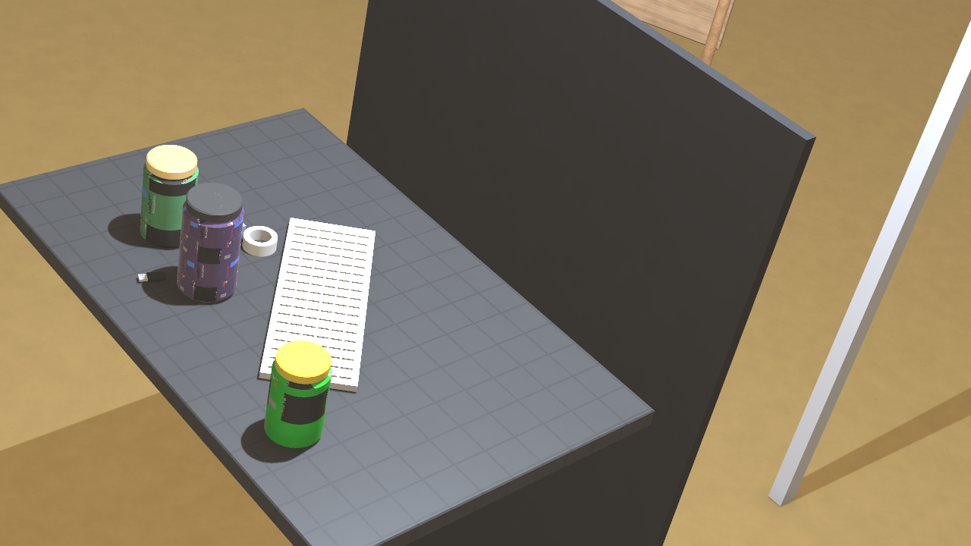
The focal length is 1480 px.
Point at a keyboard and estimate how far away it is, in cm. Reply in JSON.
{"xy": [322, 296], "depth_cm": 209.1}
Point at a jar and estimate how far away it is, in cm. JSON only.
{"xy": [298, 394], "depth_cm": 179.8}
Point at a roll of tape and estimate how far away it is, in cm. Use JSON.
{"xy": [258, 246], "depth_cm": 214.9}
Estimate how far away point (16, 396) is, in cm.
306.1
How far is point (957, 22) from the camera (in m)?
5.523
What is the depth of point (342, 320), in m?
2.052
